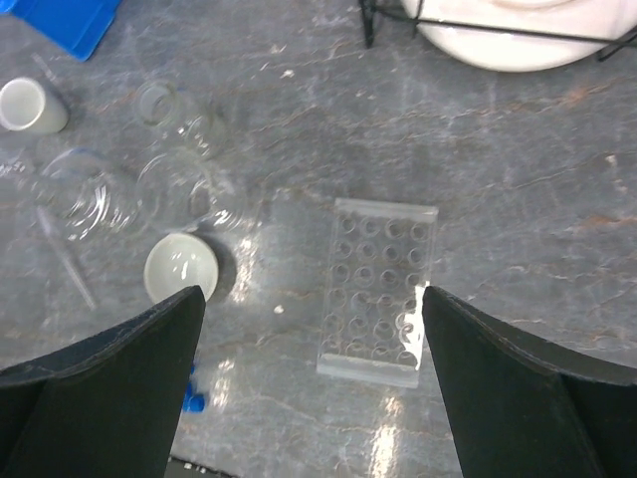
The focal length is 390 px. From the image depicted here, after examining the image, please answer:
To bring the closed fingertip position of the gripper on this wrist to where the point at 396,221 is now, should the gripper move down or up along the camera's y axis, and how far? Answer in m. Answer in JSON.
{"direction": "up", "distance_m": 0.036}

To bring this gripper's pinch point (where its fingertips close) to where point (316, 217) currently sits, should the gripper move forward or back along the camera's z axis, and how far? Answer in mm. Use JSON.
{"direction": "forward", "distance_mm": 179}

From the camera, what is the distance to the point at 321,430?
0.32 metres

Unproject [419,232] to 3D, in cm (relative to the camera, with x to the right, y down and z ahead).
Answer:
(8.4, -0.6, 31.5)

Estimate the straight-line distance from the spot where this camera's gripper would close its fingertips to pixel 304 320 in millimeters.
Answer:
185

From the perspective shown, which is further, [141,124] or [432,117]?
[141,124]

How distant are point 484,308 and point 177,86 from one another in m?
0.33

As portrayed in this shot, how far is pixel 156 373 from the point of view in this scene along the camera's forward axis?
106mm

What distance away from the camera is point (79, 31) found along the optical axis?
34.5 centimetres

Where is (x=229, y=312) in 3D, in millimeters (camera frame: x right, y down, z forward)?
(-76, 63, 337)

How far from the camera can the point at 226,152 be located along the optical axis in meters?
0.34

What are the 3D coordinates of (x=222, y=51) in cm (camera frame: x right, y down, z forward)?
(-8.4, -16.8, 34.4)

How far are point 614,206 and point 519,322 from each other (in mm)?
114

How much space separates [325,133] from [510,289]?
195 mm

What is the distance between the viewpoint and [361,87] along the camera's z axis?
32.5 centimetres

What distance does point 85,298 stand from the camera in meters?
0.36

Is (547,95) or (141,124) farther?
(141,124)

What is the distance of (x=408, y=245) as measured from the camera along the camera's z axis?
0.32 meters

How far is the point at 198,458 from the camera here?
0.34 metres

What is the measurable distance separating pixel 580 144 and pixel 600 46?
0.227 feet

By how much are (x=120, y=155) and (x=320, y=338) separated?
246 millimetres

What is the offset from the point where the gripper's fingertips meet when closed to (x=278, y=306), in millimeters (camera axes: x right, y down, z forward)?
(-31, 36, 182)

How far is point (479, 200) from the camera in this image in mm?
309
